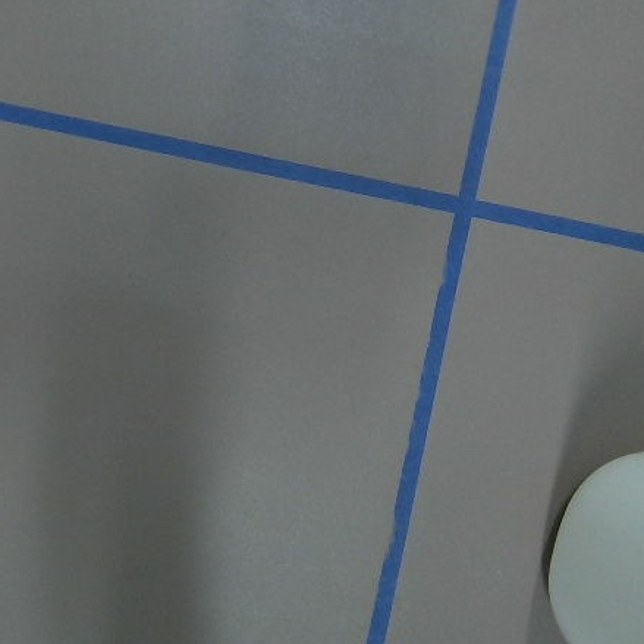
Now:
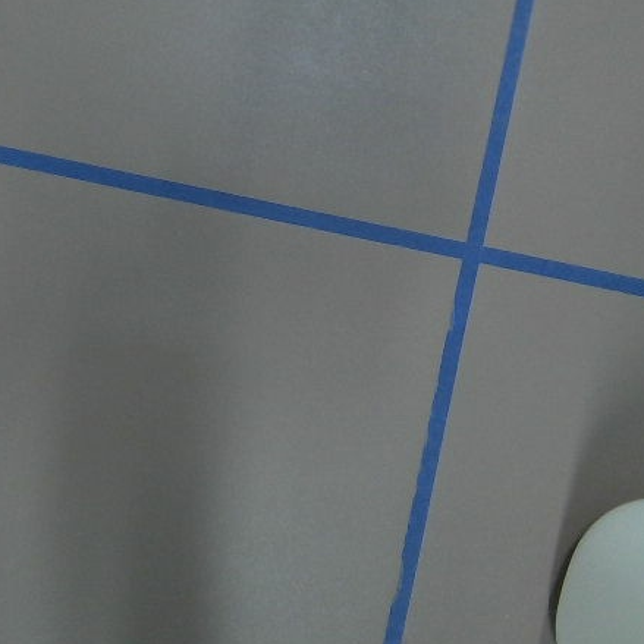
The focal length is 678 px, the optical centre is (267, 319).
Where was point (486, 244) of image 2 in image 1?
[478, 197]
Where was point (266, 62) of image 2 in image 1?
[255, 13]
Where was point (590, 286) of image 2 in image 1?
[583, 240]
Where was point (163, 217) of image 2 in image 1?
[152, 171]
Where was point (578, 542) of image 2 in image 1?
[571, 497]
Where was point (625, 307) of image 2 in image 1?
[619, 261]
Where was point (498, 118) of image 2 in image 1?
[490, 69]
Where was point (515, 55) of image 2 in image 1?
[508, 5]
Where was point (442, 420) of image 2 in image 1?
[434, 375]
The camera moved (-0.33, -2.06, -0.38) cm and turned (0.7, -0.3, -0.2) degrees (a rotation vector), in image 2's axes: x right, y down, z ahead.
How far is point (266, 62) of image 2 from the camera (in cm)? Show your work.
Match in image 1: (255, 13)
Lens distortion: small
Without the rotation = (255, 13) rotated by (-0.7, 0.3, 0.2) degrees = (260, 23)
Disparity in y = 23 - 62 = -39 px
Pixels from centre = 23 - 319 = -296 px
Depth = (focal length * move down - pixels from centre * move ahead) / disparity = (678 * (-2.06) - (-296) * (-0.38)) / (-39) = (-1396.68 - 112.48) / (-39) = -1509.16 / (-39) = 38.7 cm
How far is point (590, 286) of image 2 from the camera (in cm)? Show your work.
Match in image 1: (583, 240)
Lens distortion: small
Without the rotation = (583, 240) rotated by (-0.7, 0.3, 0.2) degrees = (587, 249)
Disparity in y = 249 - 286 = -37 px
Pixels from centre = 249 - 319 = -70 px
Depth = (focal length * move down - pixels from centre * move ahead) / disparity = (678 * (-2.06) - (-70) * (-0.38)) / (-37) = (-1396.68 - 26.6) / (-37) = -1423.28 / (-37) = 38.5 cm
